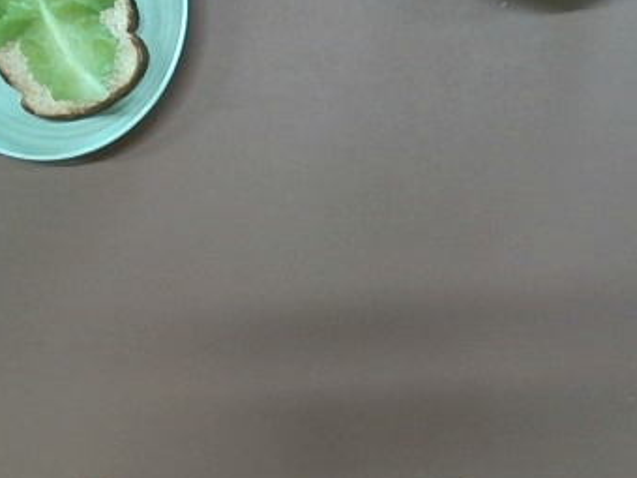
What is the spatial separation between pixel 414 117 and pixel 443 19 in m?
0.063

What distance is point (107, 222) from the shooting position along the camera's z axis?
0.502 meters

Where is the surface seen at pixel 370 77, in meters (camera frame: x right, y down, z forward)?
(0.033, -0.104, 0.469)

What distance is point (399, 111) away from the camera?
0.468 metres

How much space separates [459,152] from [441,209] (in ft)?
0.124

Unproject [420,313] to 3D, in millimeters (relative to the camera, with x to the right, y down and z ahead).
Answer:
(67, 49, 478)

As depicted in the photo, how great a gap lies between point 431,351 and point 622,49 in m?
0.224

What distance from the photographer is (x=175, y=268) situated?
1.635 feet

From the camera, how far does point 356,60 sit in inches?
18.46

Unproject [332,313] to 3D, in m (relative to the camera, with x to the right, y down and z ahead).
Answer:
(0.009, 0.050, 0.486)

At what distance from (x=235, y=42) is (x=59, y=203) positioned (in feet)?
0.545

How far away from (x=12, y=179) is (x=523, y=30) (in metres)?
0.359

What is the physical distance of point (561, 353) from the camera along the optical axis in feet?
1.538

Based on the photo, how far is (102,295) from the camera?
0.507 metres

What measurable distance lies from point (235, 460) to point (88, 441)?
108mm

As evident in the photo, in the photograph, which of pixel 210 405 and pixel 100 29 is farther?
pixel 210 405

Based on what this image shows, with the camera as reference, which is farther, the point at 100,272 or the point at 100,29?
the point at 100,272

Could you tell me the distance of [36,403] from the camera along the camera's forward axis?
52.2cm

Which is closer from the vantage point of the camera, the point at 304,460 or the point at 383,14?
the point at 383,14

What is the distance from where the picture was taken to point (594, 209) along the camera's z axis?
18.02 inches

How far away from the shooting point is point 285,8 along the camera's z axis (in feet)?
1.547
